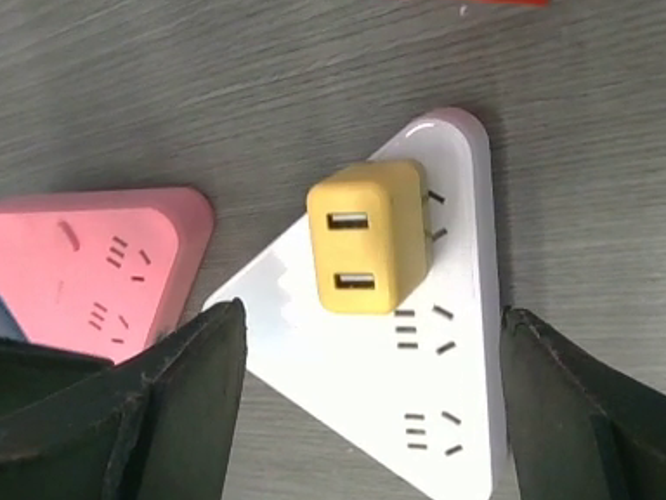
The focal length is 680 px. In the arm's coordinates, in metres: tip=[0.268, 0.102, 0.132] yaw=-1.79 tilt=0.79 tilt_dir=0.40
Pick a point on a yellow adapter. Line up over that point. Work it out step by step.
Yellow adapter: pixel (368, 212)
Going straight down, the gripper lands at: (536, 217)
Error right in the image: about -0.024 m
Error up in the image: about 0.013 m
Image right, in the arm's axes = (cos(yaw), sin(yaw)) = (cos(-1.79), sin(-1.79)) = (-0.217, -0.976)
Image up, in the arm's axes = (-sin(yaw), cos(yaw)) = (0.976, -0.217)
Move = error right * image right + error up * image up = -0.024 * (-0.217, -0.976) + 0.013 * (0.976, -0.217) = (0.018, 0.021) m
Target = tip + move = (0.268, 0.102) + (0.018, 0.021) = (0.286, 0.123) m
Length of the move = sqrt(0.018^2 + 0.021^2) = 0.028 m
Lined up to begin with (within 0.02 m)? 0.028 >= 0.02, so no
